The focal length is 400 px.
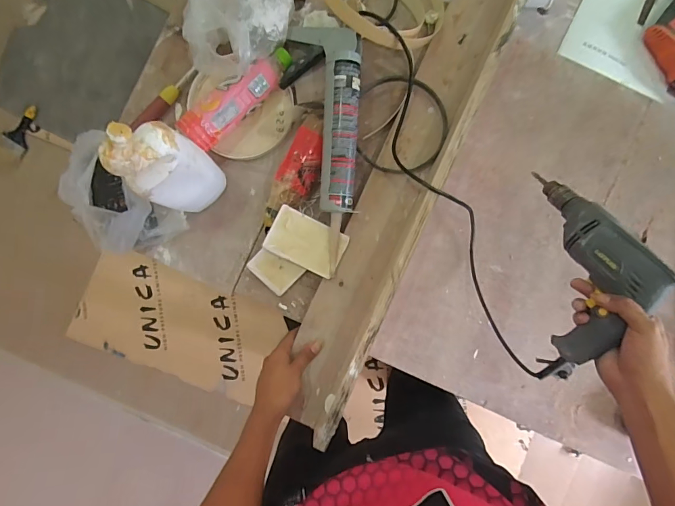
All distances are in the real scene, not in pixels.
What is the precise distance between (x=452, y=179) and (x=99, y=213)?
0.571m

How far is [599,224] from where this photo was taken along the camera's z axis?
1.731ft

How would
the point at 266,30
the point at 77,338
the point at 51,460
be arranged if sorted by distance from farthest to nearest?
the point at 77,338 → the point at 51,460 → the point at 266,30

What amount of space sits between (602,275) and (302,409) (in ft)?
1.556

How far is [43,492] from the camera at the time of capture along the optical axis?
2.274 ft

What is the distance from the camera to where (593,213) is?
20.95 inches

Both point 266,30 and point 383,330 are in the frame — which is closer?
point 266,30

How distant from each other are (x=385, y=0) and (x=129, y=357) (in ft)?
4.517

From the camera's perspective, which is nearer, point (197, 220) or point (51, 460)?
point (197, 220)

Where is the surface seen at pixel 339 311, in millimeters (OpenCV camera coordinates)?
(4, 95, 650)

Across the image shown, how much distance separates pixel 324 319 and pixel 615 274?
1.343 feet

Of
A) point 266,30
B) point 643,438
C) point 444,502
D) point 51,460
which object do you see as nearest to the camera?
point 444,502

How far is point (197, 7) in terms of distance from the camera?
59.1 cm

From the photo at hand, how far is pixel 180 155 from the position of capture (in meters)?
0.490

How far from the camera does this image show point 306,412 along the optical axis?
0.643 metres

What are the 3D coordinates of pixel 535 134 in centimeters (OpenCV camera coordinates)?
(34.3, -20.6, 69.1)

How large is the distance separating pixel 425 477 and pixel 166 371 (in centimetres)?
124.8

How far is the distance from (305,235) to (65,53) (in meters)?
1.434

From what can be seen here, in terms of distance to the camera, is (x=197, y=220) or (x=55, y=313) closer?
(x=197, y=220)

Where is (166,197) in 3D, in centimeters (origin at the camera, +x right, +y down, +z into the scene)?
(-23.2, -7.5, 54.1)

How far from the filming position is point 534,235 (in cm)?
68.9

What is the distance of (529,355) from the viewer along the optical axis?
2.184 feet

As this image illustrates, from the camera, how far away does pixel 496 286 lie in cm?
68.5
